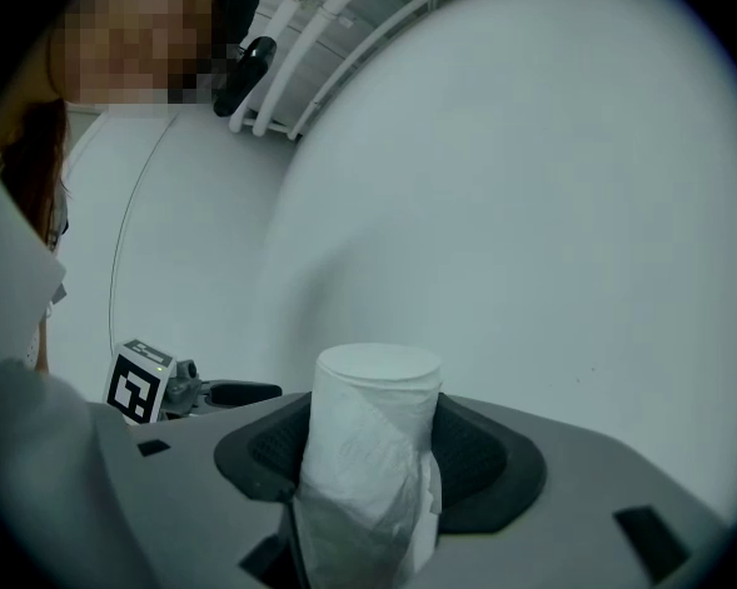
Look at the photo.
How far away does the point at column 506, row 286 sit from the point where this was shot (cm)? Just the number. 10.5
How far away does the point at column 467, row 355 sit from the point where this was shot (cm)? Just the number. 11.6
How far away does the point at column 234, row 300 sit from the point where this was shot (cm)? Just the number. 89.5
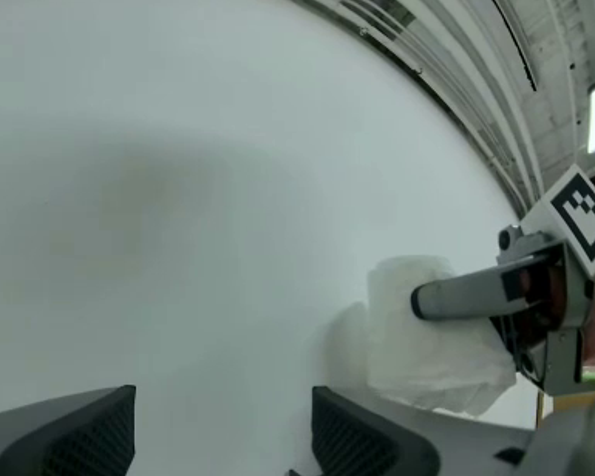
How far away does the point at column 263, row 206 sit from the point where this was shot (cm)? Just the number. 20.1
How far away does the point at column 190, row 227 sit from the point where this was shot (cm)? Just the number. 15.3
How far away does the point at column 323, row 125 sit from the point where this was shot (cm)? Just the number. 30.4
